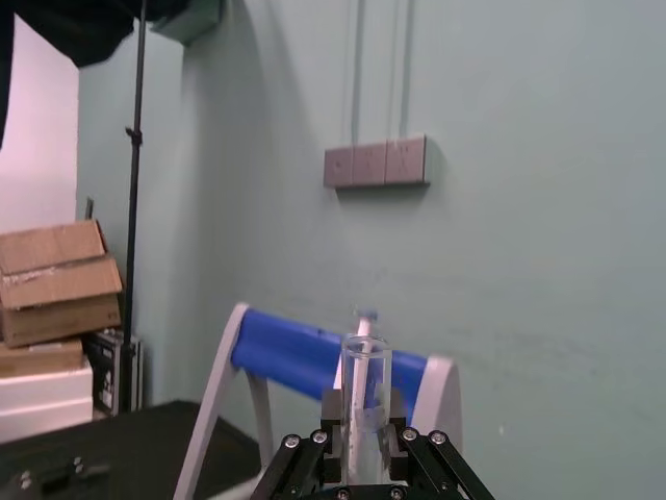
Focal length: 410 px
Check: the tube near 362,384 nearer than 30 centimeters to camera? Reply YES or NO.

YES

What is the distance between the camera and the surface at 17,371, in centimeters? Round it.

149 centimeters

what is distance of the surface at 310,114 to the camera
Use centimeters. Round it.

103 centimeters

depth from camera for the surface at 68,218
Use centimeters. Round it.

237 centimeters

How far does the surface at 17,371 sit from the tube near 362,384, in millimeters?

1834 millimeters

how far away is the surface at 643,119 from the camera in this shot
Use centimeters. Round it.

57 centimeters

